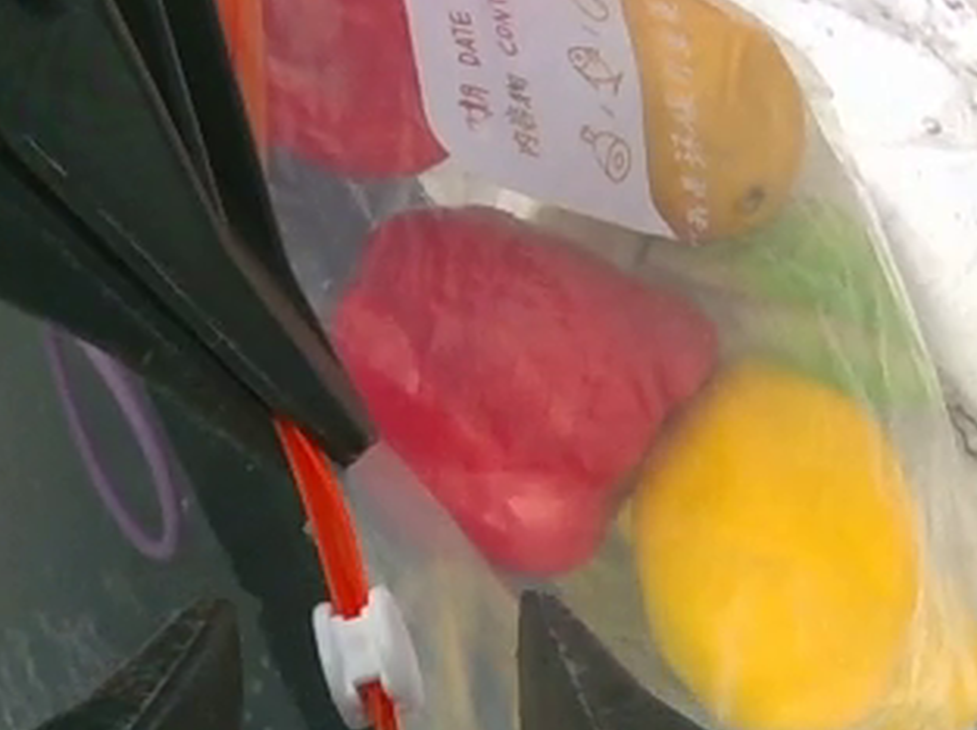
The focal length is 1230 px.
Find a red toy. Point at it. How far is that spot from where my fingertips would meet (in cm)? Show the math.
Where the fingertips would meet: pixel (376, 615), depth ~ 14.9 cm
Red toy: pixel (519, 366), depth ~ 26.1 cm
Ahead = object depth - fingertip depth = 26.1 - 14.9 = 11.2 cm
Right of the fingertips ~ 2.6 cm
Down from the fingertips ~ -3.8 cm
Straight-line distance = sqrt(ahead**2 + right**2 + down**2) = sqrt(11.2**2 + 2.6**2 + (-3.8)**2) = 12.1 cm
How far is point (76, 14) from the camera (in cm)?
12.3
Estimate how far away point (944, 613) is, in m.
0.27
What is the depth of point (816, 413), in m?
0.27
